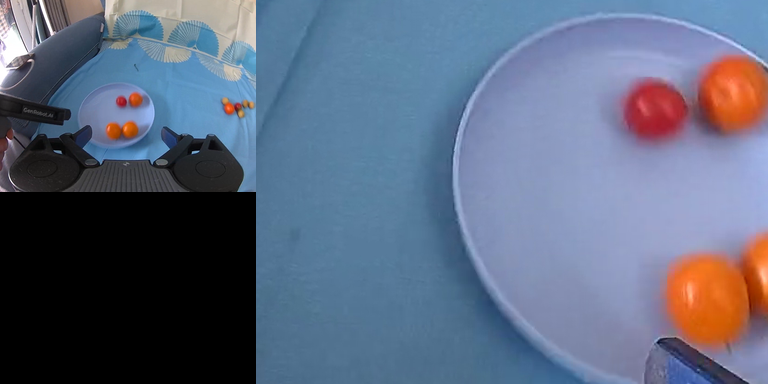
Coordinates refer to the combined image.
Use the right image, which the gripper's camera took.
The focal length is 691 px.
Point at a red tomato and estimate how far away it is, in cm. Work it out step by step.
Pixel: (656, 110)
Edge pixels: (628, 91), (680, 130)
Size in the image = sqrt((680 - 628)^2 + (130 - 91)^2) = 65 px
True size ≈ 3.1 cm
Depth = focal length * true size / size in the image = 691 * 3.1 / 65 = 33.0 cm
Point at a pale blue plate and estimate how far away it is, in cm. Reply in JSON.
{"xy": [474, 152], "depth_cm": 30.1}
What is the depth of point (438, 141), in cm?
32.7
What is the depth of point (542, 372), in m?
0.271
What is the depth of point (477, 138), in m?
0.304
